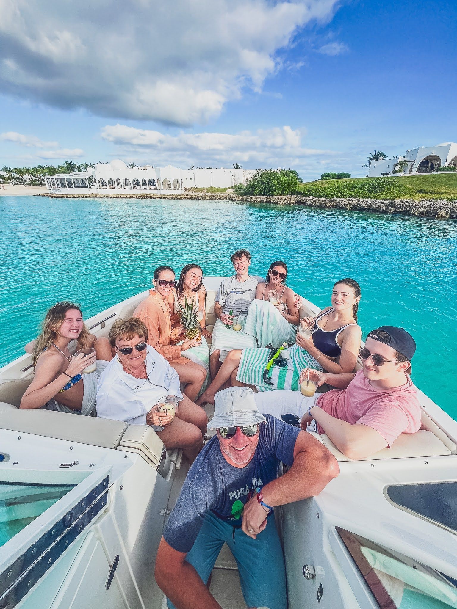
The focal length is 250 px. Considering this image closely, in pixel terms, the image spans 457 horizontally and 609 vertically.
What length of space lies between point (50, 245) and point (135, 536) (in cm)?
1932

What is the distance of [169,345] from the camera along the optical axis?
3119mm

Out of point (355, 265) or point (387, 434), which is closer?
point (387, 434)

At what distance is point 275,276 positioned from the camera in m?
3.56

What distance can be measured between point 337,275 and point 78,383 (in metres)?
11.3

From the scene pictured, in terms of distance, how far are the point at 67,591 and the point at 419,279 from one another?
13.2 meters

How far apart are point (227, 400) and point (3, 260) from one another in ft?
55.7

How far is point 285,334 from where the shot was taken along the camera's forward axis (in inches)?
133

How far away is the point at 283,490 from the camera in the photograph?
135cm

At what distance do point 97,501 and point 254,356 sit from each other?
2003 mm

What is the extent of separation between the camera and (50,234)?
19641 millimetres

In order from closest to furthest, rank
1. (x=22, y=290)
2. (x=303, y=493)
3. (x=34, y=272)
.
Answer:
(x=303, y=493) < (x=22, y=290) < (x=34, y=272)

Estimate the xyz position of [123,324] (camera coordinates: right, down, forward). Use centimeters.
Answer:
(-88, 17, 212)

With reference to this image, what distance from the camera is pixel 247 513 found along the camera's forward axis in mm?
1427

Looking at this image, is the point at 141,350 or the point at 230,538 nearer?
the point at 230,538

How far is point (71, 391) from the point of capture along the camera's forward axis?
2.11m

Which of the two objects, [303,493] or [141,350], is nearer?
[303,493]

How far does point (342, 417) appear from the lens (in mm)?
1930

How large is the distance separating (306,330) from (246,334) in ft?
3.37

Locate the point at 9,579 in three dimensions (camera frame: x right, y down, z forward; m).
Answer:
(-0.53, 0.66, 0.61)

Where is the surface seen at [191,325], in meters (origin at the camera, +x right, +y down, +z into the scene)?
(-0.48, 0.27, 3.25)

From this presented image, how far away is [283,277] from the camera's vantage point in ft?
11.8

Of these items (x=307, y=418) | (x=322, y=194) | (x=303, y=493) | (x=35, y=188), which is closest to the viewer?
(x=303, y=493)
